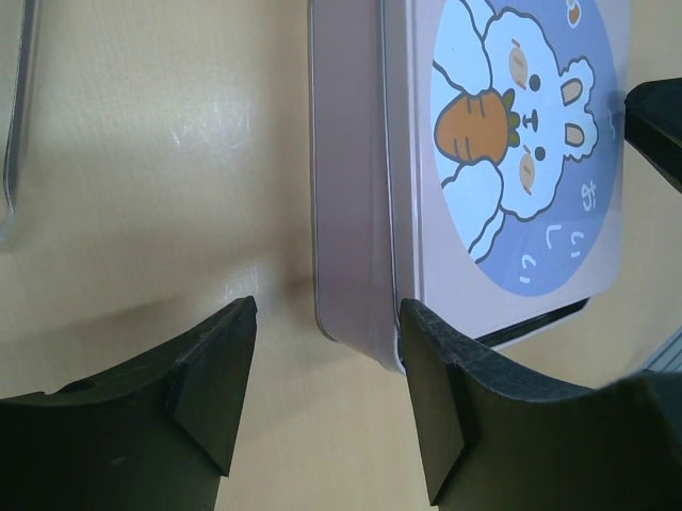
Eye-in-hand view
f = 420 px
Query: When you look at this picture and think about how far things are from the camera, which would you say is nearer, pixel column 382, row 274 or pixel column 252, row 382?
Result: pixel column 382, row 274
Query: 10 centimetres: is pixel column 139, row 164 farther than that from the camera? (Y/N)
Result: Y.
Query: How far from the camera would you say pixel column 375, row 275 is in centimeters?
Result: 16.9
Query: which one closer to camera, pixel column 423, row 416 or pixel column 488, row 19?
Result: pixel column 423, row 416
